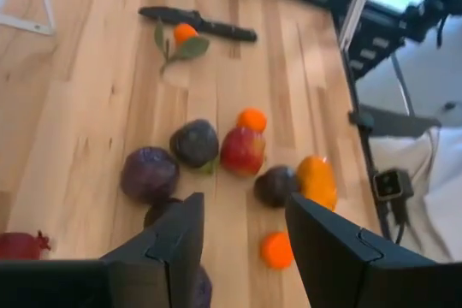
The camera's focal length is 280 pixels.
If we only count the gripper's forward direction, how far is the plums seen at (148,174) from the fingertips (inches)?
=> Approximately 6.4in.
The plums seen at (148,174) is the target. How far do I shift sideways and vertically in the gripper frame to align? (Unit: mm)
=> Go 88mm left and 58mm down.
